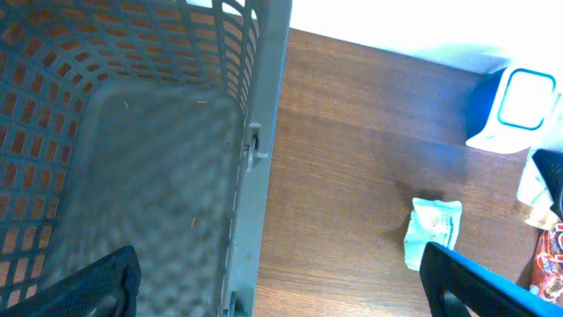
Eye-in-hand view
### The basket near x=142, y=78: how far in front of the fingers, along the direction the hand points? In cm, please. No need to be exact.
Around 37 centimetres

### Can you confirm the basket lies to the right of the end effector? Yes or no?
No

